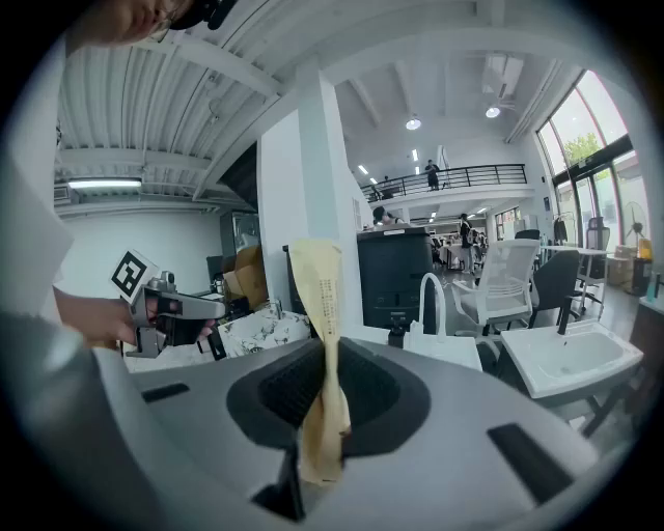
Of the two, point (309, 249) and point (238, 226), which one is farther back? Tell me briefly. Point (238, 226), it's more distant.
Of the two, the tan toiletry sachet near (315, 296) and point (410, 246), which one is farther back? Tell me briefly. Point (410, 246), it's more distant.
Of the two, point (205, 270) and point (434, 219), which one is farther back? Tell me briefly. Point (434, 219), it's more distant.
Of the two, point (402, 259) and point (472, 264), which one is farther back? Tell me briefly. Point (472, 264), it's more distant.
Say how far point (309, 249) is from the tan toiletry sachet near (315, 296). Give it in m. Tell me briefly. It comes to 0.04 m.
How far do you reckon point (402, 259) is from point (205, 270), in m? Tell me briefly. I get 4.00 m.
